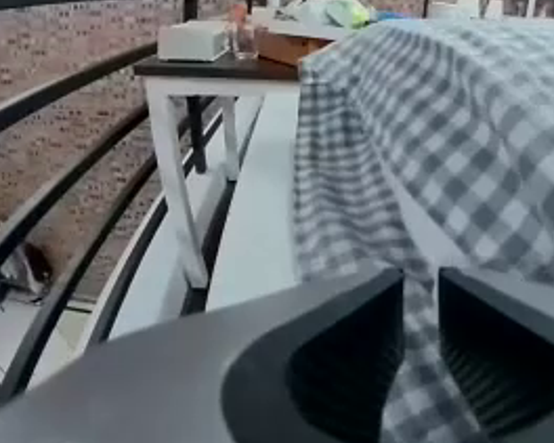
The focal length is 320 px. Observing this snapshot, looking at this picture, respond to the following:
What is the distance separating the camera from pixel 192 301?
3.963 ft

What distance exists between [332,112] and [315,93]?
0.095 ft

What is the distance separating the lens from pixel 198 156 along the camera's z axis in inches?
62.54

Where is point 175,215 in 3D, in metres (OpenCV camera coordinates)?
(-0.306, -0.011, 1.041)

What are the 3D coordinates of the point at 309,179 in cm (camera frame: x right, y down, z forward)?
(2.9, -3.8, 30.4)

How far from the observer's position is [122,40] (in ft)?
9.05

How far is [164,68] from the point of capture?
0.74m

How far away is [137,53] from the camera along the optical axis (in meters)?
0.86

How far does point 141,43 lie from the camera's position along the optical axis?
275.5cm

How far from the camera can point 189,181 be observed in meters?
1.58

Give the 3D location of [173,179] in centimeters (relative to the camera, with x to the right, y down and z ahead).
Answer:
(-28.9, -10.5, 93.7)

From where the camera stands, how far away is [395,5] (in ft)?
7.41

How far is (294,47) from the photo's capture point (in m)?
0.72
